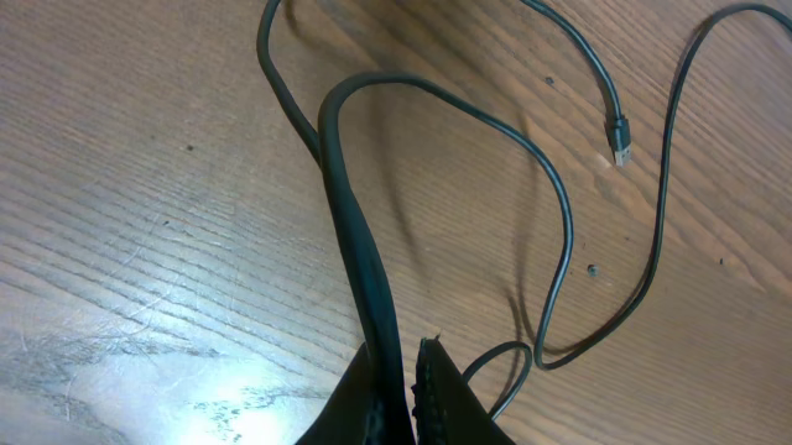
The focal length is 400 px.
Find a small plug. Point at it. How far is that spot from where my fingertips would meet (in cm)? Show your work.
Where the fingertips would meet: pixel (395, 364), depth ≈ 9.5 cm
Small plug: pixel (616, 130), depth ≈ 27.5 cm
Ahead = object depth − fingertip depth = 27.5 − 9.5 = 18.0 cm
Right of the fingertips ≈ 15.0 cm
Down from the fingertips ≈ -9.7 cm
Distance = √(ahead² + right² + down²) = √(18.0² + 15.0² + (-9.7)²) = 25.4 cm
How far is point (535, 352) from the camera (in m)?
0.277
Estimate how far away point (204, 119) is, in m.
0.205
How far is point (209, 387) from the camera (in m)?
0.219
